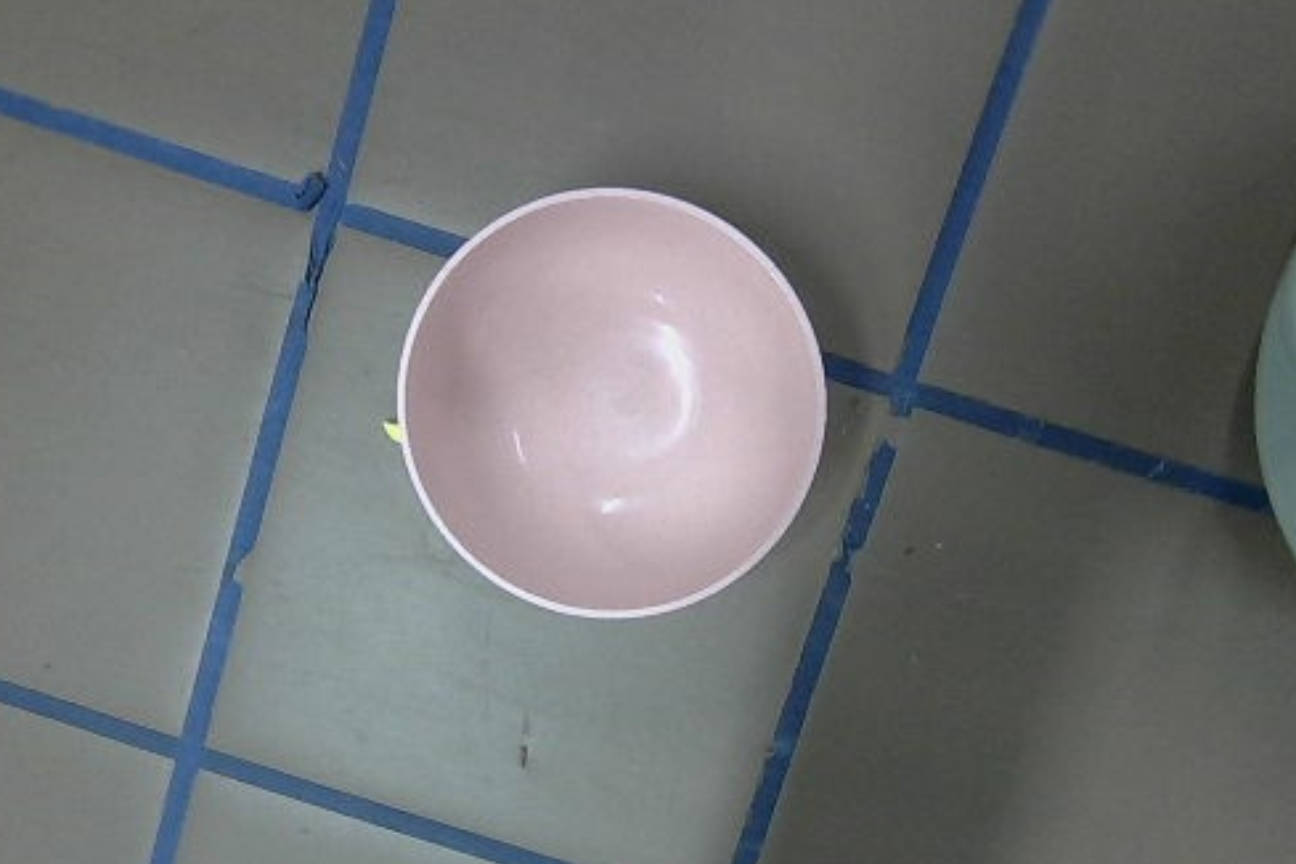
Would the pink bowl make it through a 8.4 cm-wide passage?
Answer: no
